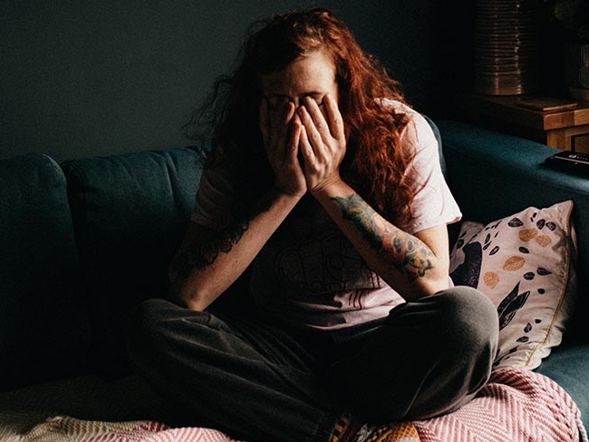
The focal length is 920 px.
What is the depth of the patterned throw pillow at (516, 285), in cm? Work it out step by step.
Opposite edges: (529, 206), (529, 370)
Physical size ≈ 32.2 cm
Size in the image = 370 − 206 = 164 px
Depth = focal length × physical size ÷ size in the image = 920 × 32.2 ÷ 164 = 180.6 cm
